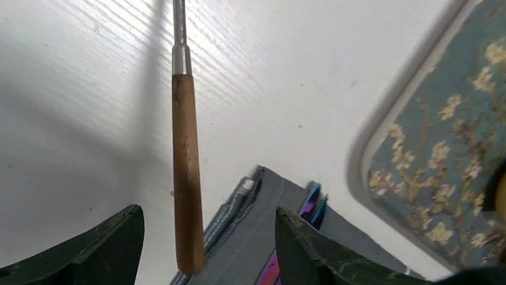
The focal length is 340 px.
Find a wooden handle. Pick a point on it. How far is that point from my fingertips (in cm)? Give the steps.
Where the fingertips would meet: pixel (207, 214), depth ~ 14.9 cm
Wooden handle: pixel (188, 226), depth ~ 16.7 cm
Forward = object depth - fingertip depth = 16.7 - 14.9 = 1.8 cm
Right of the fingertips ~ -1.0 cm
Down from the fingertips ~ 0.8 cm
Straight-line distance = sqrt(forward**2 + right**2 + down**2) = sqrt(1.8**2 + (-1.0)**2 + 0.8**2) = 2.2 cm
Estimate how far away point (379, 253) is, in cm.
33.2
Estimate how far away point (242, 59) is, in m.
0.209
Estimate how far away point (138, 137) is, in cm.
20.0
